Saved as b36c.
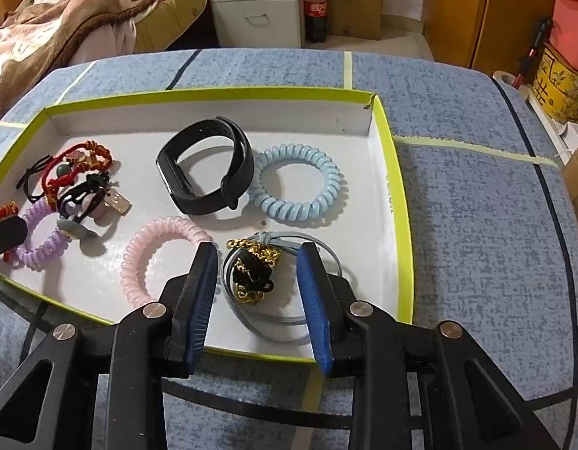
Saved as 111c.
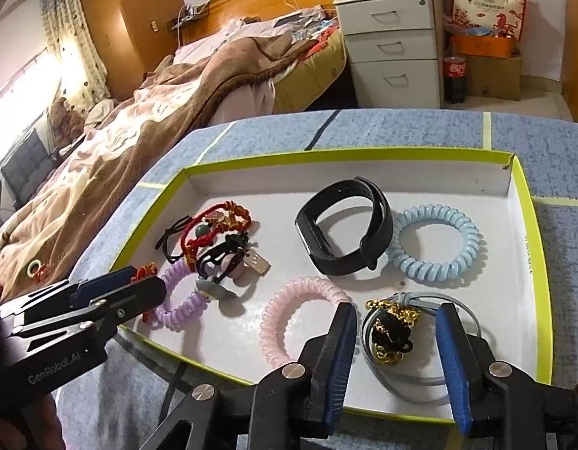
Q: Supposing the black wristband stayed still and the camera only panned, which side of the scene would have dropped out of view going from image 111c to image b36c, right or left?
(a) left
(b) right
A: (a) left
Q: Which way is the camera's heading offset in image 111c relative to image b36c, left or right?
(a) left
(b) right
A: (a) left
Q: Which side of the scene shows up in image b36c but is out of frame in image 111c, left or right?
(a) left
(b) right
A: (b) right
